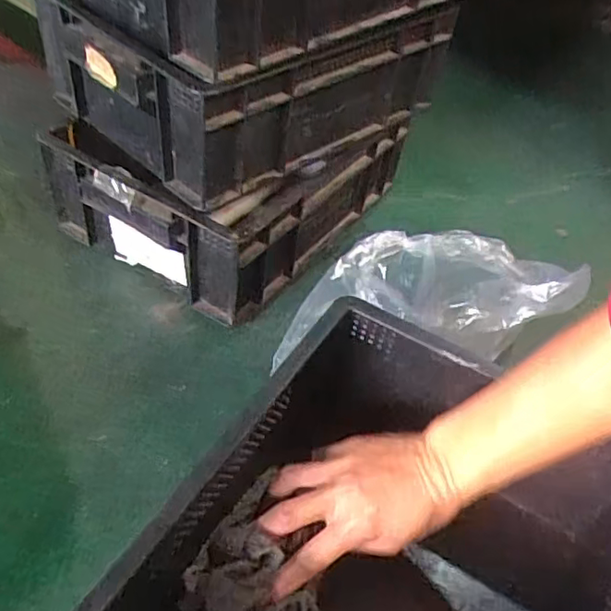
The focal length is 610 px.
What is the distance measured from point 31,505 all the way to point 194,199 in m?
0.265

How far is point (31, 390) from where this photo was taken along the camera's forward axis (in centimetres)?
50.9

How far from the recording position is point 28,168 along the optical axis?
0.736 meters

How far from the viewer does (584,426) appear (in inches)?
13.45

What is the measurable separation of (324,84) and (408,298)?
0.693 ft

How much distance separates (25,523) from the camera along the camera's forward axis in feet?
1.408

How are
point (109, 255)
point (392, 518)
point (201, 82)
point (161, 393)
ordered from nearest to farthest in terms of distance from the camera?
1. point (392, 518)
2. point (201, 82)
3. point (161, 393)
4. point (109, 255)

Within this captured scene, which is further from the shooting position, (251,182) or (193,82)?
(251,182)

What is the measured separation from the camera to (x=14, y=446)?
467 mm

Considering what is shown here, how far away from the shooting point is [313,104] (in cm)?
54.0

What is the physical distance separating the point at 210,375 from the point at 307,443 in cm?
11.2

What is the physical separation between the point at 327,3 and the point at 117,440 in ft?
1.266

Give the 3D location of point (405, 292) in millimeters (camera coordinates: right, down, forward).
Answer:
(97, -13, 591)

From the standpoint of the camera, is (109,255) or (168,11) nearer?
(168,11)

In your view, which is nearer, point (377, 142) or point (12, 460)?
point (12, 460)

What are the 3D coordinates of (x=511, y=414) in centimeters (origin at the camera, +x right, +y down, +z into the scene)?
(12.3, 6.5, 36.5)

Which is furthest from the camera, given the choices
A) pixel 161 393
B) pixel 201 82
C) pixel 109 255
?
pixel 109 255

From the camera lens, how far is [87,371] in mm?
528

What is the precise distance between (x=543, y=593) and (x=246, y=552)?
9.07 inches

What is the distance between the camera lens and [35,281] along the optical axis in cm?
59.2

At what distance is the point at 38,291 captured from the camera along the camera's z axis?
58.2cm

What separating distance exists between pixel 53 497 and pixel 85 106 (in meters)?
0.350

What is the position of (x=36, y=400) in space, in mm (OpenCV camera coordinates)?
(-221, 78, 502)
